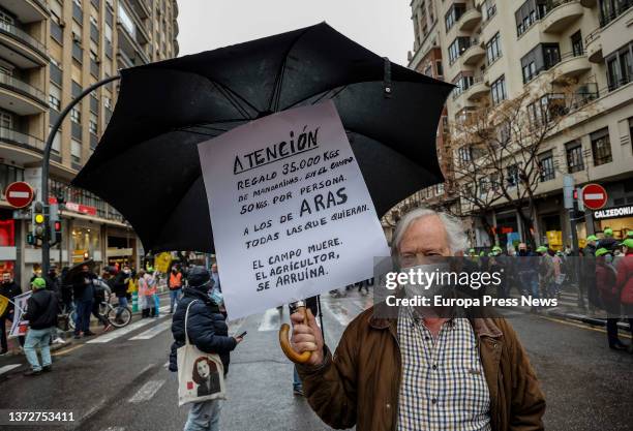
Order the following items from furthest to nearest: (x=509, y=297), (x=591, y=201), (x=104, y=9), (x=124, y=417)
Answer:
(x=104, y=9) > (x=591, y=201) > (x=124, y=417) > (x=509, y=297)

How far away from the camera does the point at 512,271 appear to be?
19.8 feet

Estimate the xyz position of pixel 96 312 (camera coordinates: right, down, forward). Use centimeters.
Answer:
(-687, 304, 1309)

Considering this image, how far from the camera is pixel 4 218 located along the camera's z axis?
25062mm

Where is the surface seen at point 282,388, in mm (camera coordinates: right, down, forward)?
(-492, 2527, 6129)

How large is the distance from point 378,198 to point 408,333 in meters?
0.82

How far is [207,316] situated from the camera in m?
3.85

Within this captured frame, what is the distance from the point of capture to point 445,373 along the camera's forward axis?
1.64 m

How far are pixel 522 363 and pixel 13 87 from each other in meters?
30.1

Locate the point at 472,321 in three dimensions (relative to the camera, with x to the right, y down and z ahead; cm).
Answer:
(64, 44, 172)

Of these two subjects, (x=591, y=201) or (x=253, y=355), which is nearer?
(x=253, y=355)

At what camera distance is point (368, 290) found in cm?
2308

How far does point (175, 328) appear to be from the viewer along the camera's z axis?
3842 millimetres

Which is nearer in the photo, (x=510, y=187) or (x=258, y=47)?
(x=258, y=47)

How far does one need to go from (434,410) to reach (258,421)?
3.88 meters

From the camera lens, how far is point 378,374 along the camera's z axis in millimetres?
1694

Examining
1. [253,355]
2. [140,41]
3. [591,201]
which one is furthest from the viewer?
[140,41]

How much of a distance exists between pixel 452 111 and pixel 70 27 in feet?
104

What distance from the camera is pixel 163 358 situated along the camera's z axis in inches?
340

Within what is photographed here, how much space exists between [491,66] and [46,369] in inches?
1273

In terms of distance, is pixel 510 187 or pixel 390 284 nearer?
pixel 390 284

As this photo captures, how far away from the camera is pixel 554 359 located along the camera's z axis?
711 cm

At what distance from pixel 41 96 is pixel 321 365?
104 feet
